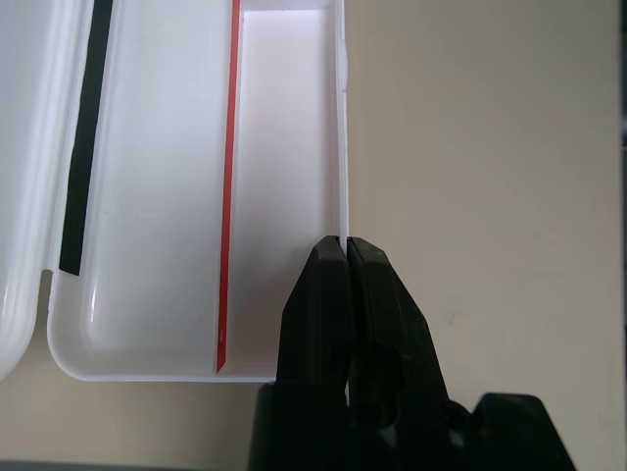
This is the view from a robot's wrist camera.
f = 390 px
The distance from the camera to the point at (300, 227) is 133 mm.
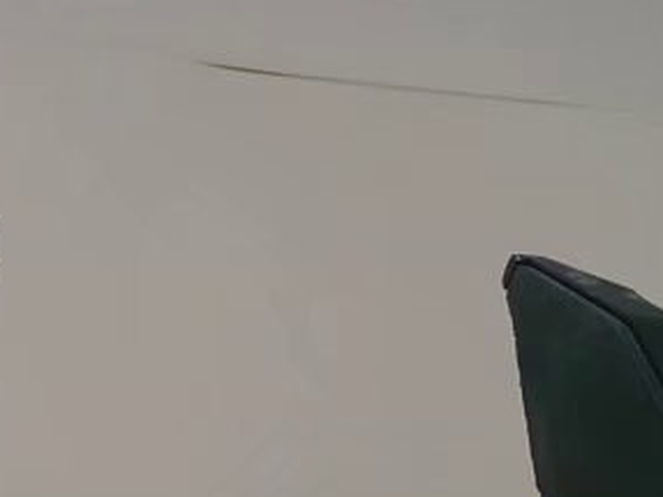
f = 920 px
The distance from the camera to the point at (363, 458) is 224 mm.
